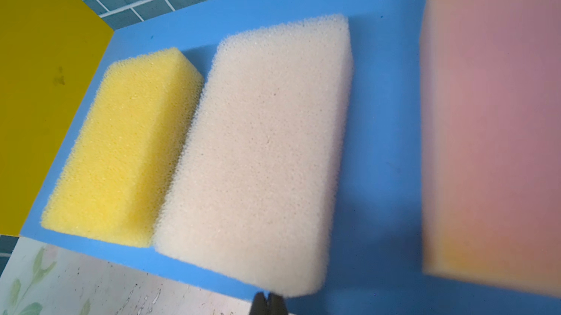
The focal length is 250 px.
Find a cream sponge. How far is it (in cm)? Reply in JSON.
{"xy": [247, 211], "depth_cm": 9.9}
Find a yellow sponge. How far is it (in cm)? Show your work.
Location: (113, 184)
Endpoints: (93, 238), (155, 52)
Span in pixels = √((155 − 93)² + (238 − 52)²) = 196 px
Physical span ≈ 11.1 cm
Distance from the camera = focal length × physical span ÷ span in pixels = 250 × 11.1 ÷ 196 = 14.2 cm
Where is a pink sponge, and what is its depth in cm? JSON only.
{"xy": [519, 35], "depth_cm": 8.0}
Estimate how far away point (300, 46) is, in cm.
11.8
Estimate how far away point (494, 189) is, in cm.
6.9
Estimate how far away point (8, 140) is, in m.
0.194
